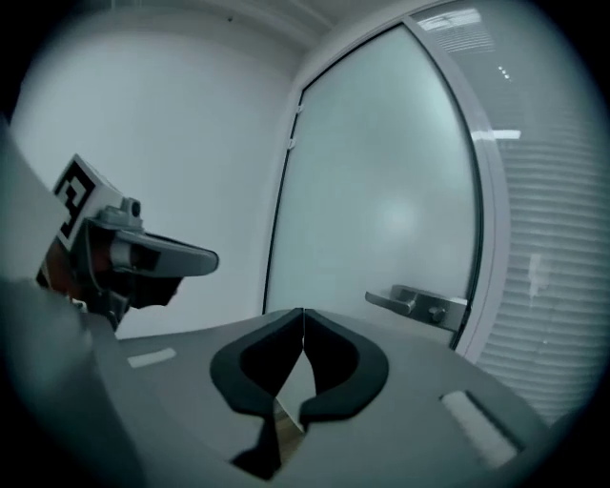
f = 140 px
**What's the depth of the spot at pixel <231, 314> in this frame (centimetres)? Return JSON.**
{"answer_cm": 81.9}

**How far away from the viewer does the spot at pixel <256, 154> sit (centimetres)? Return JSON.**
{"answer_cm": 81.3}

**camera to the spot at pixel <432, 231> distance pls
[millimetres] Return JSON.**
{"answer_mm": 245}

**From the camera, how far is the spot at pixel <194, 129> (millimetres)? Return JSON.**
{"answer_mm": 617}

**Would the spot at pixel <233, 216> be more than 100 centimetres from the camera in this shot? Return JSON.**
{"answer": false}

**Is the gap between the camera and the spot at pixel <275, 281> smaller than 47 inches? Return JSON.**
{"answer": true}

